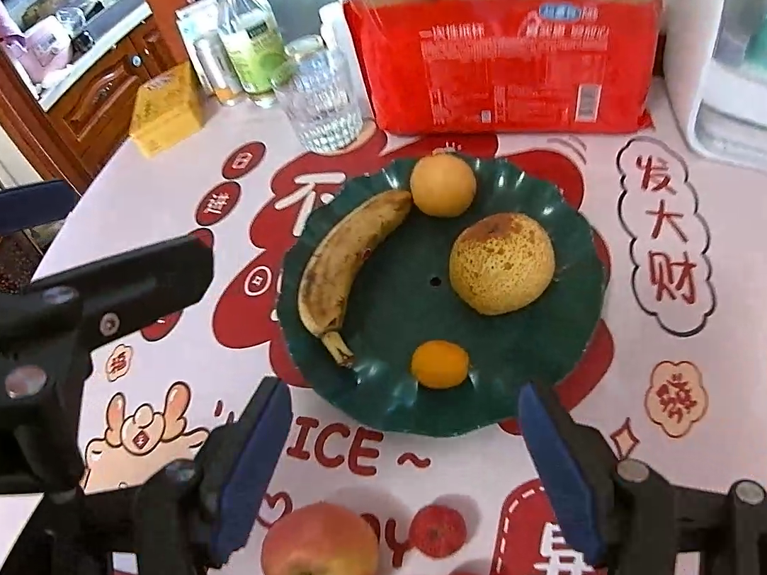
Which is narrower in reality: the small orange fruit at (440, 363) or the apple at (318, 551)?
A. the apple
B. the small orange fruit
B

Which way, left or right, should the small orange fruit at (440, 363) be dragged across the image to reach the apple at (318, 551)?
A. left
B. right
A

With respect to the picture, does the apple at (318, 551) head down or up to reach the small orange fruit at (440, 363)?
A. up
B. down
A

